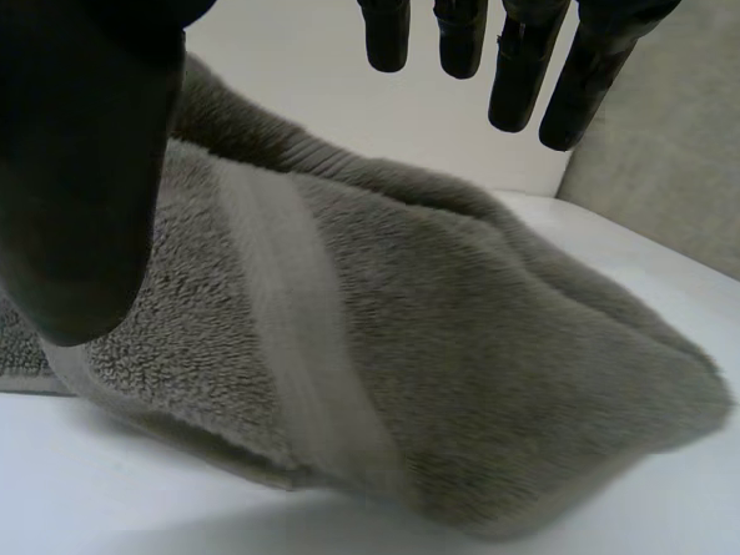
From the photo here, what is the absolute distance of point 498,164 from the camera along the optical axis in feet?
2.48

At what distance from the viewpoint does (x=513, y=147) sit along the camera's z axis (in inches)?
29.64

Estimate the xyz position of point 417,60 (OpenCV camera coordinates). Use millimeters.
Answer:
(61, -279, 626)

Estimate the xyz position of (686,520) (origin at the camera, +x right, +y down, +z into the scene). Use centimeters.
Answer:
(13.8, 10.6, 21.7)

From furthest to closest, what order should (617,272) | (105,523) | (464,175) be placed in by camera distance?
(464,175)
(617,272)
(105,523)

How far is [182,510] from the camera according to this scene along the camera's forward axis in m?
0.17

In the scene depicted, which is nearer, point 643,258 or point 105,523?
point 105,523

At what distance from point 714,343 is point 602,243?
22.1cm

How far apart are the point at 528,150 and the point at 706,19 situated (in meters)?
0.27

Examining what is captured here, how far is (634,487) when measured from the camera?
22.8cm

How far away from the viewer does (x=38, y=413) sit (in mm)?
190

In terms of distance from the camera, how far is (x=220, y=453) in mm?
184

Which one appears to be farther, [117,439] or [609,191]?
[609,191]

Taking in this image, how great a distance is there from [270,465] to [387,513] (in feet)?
0.15

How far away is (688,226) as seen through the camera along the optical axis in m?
0.65

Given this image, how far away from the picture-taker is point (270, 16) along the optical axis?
0.53 m

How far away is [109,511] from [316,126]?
20.78 inches

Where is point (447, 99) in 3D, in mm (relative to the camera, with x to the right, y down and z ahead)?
(106, -245, 671)

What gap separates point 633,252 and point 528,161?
0.24 meters

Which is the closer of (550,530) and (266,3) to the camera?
(550,530)

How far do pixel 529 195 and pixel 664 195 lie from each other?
0.19 metres

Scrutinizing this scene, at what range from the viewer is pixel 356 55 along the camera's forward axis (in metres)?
0.59

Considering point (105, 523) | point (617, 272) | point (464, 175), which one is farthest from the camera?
point (464, 175)
